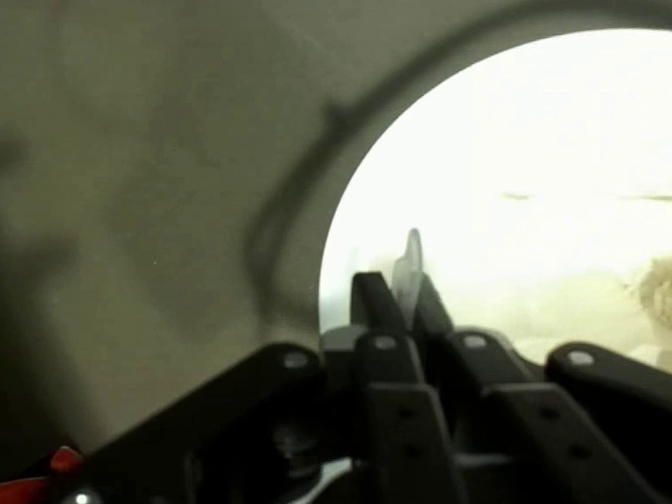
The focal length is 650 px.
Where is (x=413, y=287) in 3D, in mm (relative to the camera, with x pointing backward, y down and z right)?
(-161, 9, 19)

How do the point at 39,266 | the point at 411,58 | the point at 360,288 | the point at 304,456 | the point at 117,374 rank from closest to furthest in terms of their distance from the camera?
the point at 304,456, the point at 360,288, the point at 411,58, the point at 117,374, the point at 39,266

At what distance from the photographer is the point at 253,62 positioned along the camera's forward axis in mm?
317

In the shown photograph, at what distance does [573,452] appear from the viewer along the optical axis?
0.299ft

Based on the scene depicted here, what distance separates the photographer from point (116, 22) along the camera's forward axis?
352mm

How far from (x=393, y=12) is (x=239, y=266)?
0.137m

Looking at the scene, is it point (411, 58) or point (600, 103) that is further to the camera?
point (411, 58)

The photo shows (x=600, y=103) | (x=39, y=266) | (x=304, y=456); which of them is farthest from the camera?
(x=39, y=266)

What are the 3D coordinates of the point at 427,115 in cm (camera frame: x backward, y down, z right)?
(-20.6, -4.3, 2.8)

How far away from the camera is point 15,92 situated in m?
0.384

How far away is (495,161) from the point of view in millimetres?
215

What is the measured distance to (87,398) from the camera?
1.157ft

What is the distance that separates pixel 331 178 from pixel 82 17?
0.617 ft

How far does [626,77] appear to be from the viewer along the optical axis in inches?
7.66

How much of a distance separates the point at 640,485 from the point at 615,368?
42 millimetres

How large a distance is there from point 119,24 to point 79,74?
0.126 feet

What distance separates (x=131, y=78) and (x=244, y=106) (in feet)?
0.252

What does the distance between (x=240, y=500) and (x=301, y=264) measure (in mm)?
197

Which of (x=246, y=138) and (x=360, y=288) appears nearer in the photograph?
(x=360, y=288)

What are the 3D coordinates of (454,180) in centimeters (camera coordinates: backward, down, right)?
(-21.6, -2.3, 3.8)

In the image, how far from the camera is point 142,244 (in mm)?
341

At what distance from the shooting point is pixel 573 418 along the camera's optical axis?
3.91 inches

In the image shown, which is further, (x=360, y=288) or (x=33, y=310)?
(x=33, y=310)
